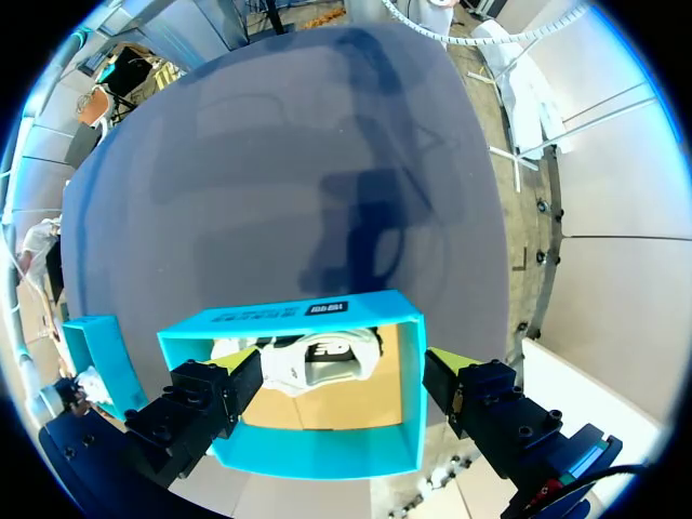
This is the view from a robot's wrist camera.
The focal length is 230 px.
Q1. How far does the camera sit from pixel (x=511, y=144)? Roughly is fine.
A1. It's 1025 mm away.

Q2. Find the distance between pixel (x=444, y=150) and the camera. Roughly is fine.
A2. Its depth is about 351 mm.

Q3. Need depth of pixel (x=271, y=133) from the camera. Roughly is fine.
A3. Pixel (x=271, y=133) sits about 358 mm away.

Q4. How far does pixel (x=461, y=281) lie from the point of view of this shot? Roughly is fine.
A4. Its depth is about 368 mm.

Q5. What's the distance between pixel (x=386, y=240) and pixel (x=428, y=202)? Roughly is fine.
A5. The distance is about 99 mm.

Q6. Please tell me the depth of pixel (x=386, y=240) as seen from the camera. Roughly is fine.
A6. Around 367 mm.

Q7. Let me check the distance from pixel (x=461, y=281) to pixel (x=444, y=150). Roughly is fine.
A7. Around 239 mm.

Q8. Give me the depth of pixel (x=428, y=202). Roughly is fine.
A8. 360 mm, roughly.

